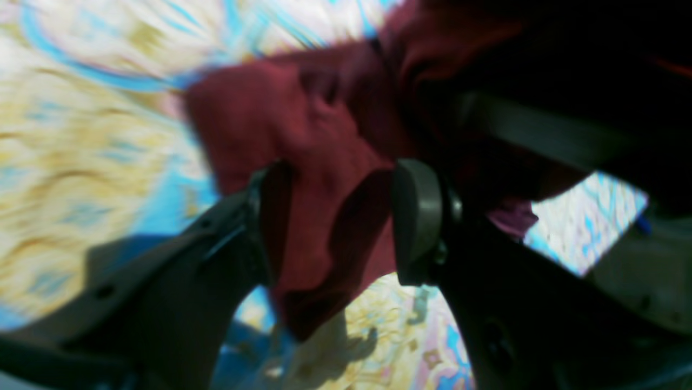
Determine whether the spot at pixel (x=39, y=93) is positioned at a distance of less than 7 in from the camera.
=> yep
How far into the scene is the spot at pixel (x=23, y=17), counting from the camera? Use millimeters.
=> I'd estimate 103 mm.
